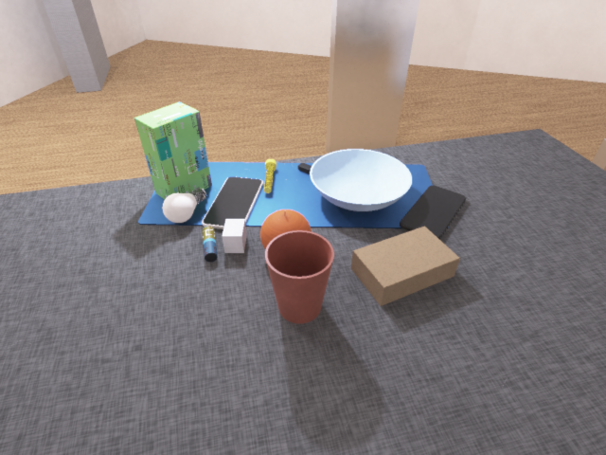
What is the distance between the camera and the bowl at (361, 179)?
82.6 cm
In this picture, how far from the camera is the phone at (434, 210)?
74.0 cm
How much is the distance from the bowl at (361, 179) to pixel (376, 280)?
31.0 cm
